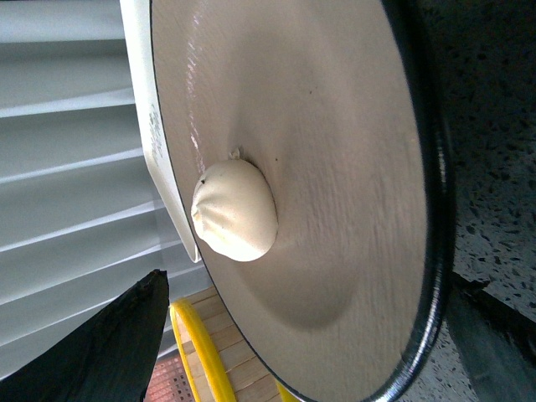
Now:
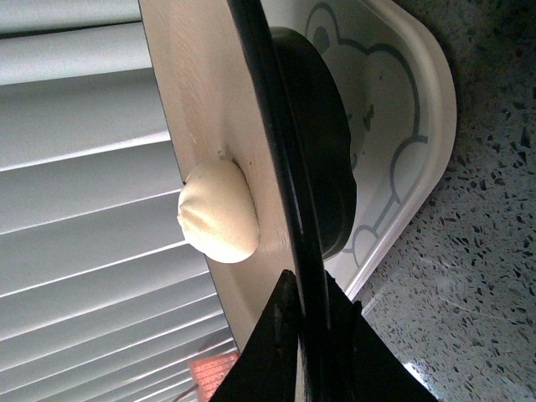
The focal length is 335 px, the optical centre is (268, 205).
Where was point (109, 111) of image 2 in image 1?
[38, 77]
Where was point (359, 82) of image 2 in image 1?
out of view
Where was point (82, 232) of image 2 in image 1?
[13, 206]
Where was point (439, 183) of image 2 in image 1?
out of view
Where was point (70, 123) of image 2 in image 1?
[3, 85]
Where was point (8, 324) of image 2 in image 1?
out of view
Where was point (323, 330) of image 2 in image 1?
on the gripper
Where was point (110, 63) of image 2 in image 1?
[39, 31]
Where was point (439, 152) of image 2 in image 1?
out of view
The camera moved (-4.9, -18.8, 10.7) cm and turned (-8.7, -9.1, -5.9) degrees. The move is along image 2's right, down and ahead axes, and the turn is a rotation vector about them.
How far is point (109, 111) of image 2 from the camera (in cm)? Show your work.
Same point in image 1: (38, 77)
Lens distortion: small
With the camera's turn undone = (38, 77) rotated by (8.7, 9.1, 5.9) degrees = (112, 9)
Shift in y = 9 - 111 = -102 px
Pixels from centre = 9 - 205 = -196 px
Depth = (focal length × move down - pixels from centre × move ahead) / shift = (335 × (-18.8) - (-196) × 10.7) / (-102) = (-6298 - (-2097.2)) / (-102) = -4200.8 / (-102) = 41.2 cm
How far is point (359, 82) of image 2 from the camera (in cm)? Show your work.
Same point in image 1: out of view, so can't triangulate
Estimated depth ≈ 12.9 cm
